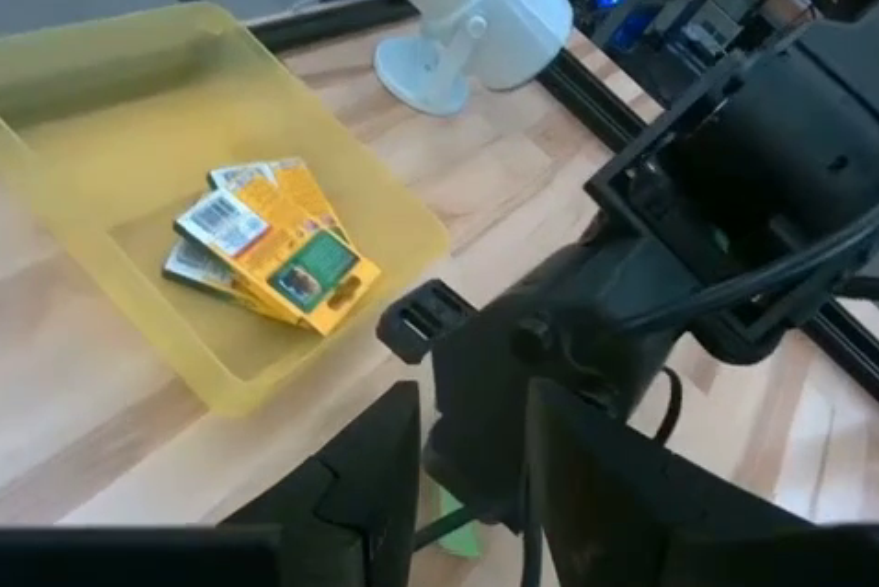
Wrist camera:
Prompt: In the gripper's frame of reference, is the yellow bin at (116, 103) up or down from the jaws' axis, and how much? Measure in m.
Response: It's 0.043 metres up in the gripper's frame.

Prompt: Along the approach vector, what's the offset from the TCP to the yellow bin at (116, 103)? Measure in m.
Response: Roughly 0.349 metres.

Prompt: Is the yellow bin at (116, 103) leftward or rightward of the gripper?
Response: From what I can see, left.

